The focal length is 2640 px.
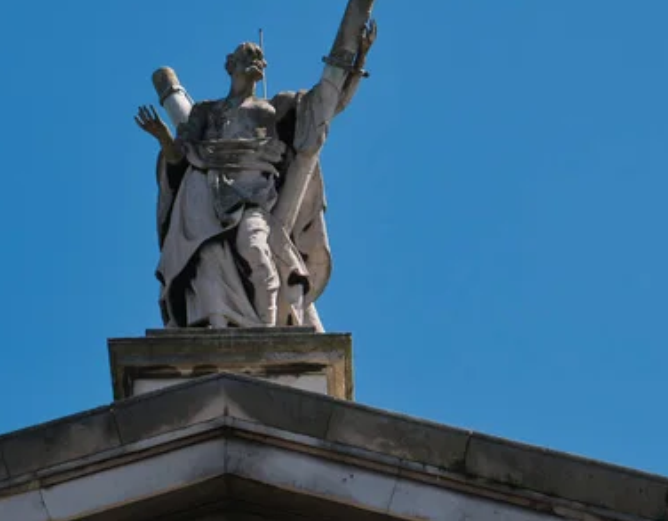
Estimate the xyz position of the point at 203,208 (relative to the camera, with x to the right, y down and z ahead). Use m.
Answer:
(-0.99, -0.39, 20.03)

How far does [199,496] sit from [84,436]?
2.61 feet

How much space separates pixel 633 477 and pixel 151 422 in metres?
2.90

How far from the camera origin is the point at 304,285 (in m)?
20.1

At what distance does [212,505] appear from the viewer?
16.1m

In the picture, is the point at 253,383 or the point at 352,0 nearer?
the point at 253,383

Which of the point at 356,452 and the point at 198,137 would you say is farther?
the point at 198,137

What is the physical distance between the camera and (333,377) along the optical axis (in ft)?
60.0

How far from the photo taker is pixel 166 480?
15844 mm

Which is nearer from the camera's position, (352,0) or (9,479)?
(9,479)

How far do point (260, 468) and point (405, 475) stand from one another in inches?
34.7

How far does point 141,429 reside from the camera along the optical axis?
15904 mm

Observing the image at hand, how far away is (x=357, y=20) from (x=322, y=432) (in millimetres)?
5292

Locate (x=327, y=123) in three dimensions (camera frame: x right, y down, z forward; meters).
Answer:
(-0.05, -1.06, 20.41)

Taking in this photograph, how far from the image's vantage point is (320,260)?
20509 millimetres

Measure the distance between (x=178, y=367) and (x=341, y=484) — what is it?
9.44 ft

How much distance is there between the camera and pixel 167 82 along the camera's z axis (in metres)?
21.6

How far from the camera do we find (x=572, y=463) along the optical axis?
51.3 feet

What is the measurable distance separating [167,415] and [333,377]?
8.22 ft

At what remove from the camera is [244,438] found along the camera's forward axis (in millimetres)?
16013

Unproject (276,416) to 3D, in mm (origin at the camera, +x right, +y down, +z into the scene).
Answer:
(-350, 947, 15983)
